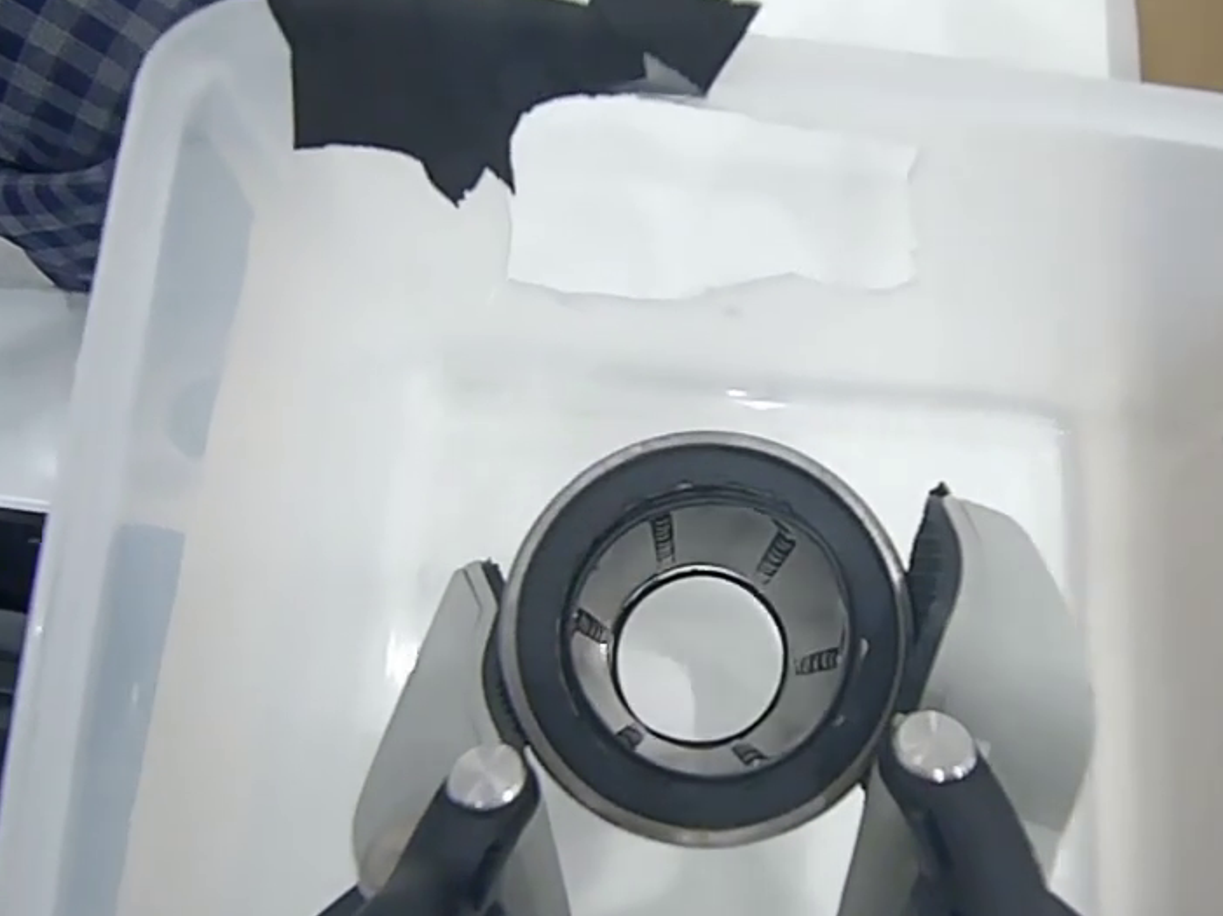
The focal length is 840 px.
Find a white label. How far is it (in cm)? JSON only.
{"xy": [716, 210], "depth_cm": 14.7}
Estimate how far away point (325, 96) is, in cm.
12.3
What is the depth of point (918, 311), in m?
0.18
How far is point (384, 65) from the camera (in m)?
0.12
